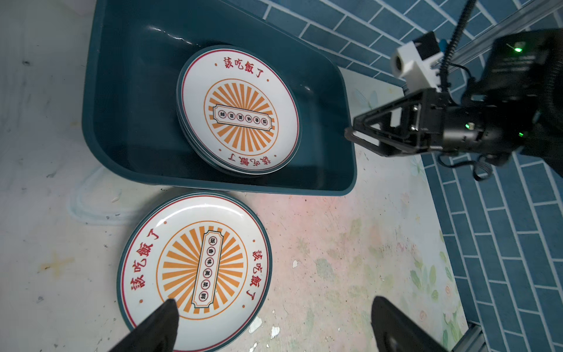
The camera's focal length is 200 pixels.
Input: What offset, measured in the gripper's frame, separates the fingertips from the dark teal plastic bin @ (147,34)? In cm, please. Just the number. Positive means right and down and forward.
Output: (-16.8, -14.7, +27.3)
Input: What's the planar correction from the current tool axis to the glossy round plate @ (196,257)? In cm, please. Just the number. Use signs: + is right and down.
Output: (-9.8, +9.9)
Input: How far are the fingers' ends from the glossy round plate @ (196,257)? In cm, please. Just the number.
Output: 19.4
